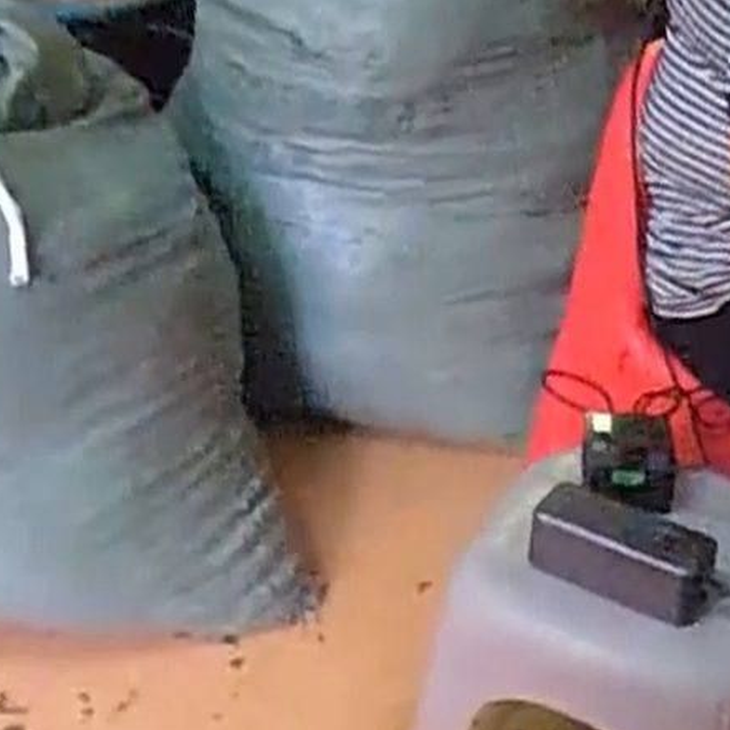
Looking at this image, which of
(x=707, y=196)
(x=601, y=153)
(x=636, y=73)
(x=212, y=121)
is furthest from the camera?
(x=212, y=121)

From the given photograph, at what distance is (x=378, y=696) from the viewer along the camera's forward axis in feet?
3.96

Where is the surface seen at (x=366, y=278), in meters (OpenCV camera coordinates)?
(0.003, -0.112, 1.591)

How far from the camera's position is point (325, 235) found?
5.189ft

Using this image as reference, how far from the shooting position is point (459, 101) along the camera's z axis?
1.49m

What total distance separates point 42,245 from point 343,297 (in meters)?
0.55

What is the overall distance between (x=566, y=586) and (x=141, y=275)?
56.2 centimetres

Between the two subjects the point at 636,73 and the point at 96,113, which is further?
the point at 96,113

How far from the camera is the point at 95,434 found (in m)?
1.18

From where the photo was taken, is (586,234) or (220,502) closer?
(220,502)

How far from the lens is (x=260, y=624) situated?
134.4 cm

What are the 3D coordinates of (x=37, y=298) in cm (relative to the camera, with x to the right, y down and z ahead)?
(-30.0, -6.1, 114.7)

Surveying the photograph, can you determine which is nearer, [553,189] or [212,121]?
[553,189]

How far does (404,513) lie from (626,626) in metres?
0.95

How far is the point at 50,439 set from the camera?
1.15 meters

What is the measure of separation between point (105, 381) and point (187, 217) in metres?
0.21

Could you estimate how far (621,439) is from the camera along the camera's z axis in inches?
39.71

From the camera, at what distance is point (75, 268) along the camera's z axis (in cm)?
117.9

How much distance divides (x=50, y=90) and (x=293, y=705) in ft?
2.45

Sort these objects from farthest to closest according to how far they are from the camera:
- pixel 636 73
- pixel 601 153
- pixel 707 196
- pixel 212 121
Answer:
pixel 212 121 > pixel 601 153 > pixel 636 73 > pixel 707 196

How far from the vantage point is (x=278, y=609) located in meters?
1.35

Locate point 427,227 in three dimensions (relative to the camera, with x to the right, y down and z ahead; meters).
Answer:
(0.080, -0.174, 1.544)

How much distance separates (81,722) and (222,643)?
0.533 ft
